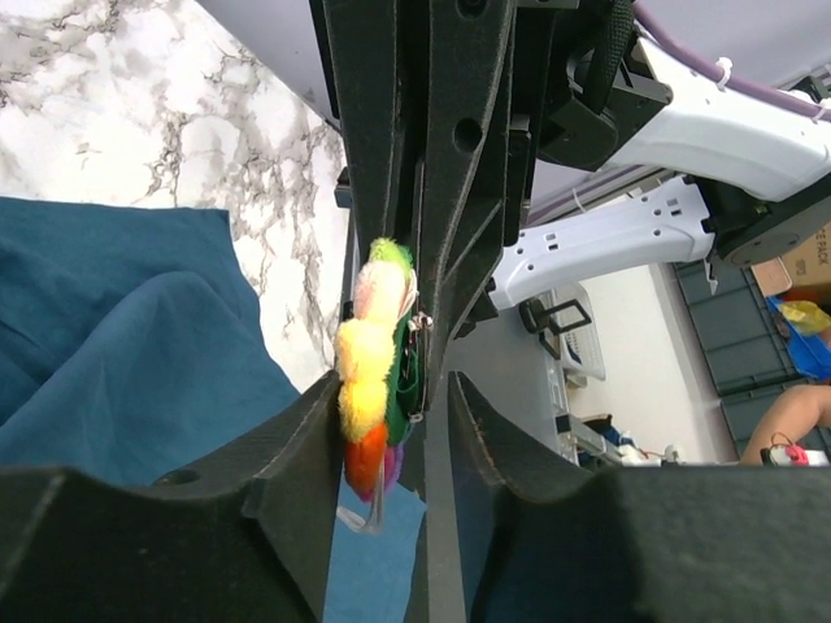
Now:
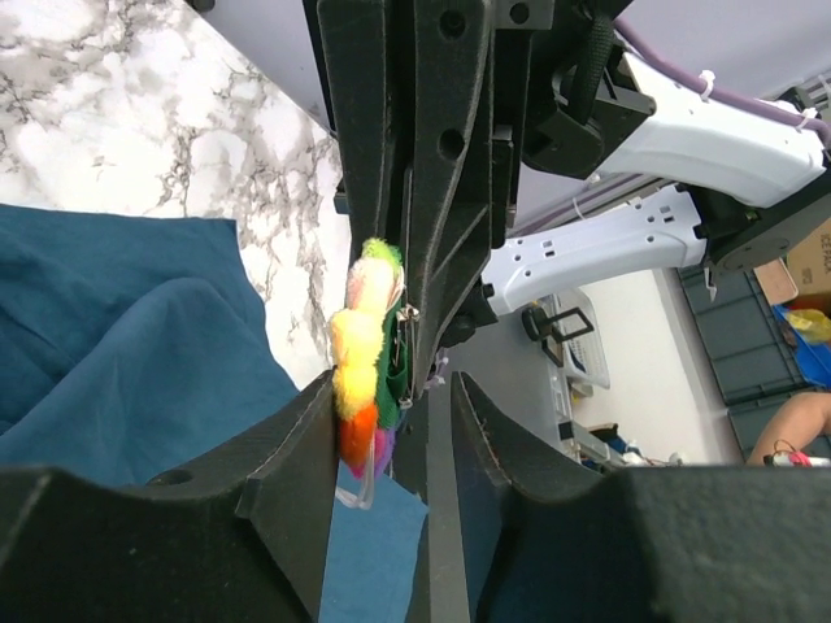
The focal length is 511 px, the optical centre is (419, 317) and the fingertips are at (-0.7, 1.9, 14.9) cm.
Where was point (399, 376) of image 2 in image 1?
[409, 389]
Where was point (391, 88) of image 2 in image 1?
[401, 72]
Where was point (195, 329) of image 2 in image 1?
[187, 325]
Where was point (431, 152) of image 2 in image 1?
[445, 143]
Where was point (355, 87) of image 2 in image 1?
[361, 70]
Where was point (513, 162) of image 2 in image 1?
[529, 155]
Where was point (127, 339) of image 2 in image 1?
[115, 337]
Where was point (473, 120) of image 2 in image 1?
[492, 108]
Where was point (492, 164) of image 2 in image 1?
[508, 156]
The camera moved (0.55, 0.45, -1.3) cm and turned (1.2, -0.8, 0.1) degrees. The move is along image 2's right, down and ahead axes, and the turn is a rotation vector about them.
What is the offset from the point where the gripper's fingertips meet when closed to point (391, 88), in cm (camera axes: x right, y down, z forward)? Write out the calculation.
Same point in image 1: (401, 72)
Lens distortion: small
Corrected for the turn = (401, 72) rotated by (-1.2, 0.8, -0.1) degrees = (408, 85)
Disparity in x = 408 - 391 = 17 px
Pixels from centre = 408 - 419 = -11 px
Depth = (focal length * move right - pixels from centre * move ahead) / disparity = (511 * 0.55 - (-11) * (-1.3)) / 17 = (281.05 - 14.3) / 17 = 266.75 / 17 = 15.7 cm
Right of the camera = (x - centre x) * depth / focal length = (391 - 419) * 15.7 / 511 = -0.9 cm
Down from the camera = (y - centre y) * depth / focal length = (88 - 317) * 15.7 / 511 = -7.0 cm
From the fingertips = (right, down, depth) - fingertips = (-0.9, -7.0, 15.7) - (-0.7, 1.9, 14.9) = (-0.2, -8.9, 0.8) cm
Between the fingers? no
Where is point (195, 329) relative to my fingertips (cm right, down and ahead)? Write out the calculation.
Same point in image 1: (187, 325)
Lens distortion: small
Corrected for the turn = (187, 325) rotated by (-1.2, 0.8, -0.1) degrees = (195, 336)
Disparity in y = 336 - 329 = 7 px, too small to triangulate
Depth by eye ~ 35.5 cm
Right of the camera = (x - centre x) * depth / focal length = (195 - 419) * 35.5 / 511 = -15.6 cm
Down from the camera = (y - centre y) * depth / focal length = (329 - 317) * 35.5 / 511 = 0.8 cm
From the fingertips = (right, down, depth) - fingertips = (-15.6, 0.8, 35.5) - (-0.7, 1.9, 14.9) = (-14.9, -1.1, 20.6) cm
Between the fingers? no
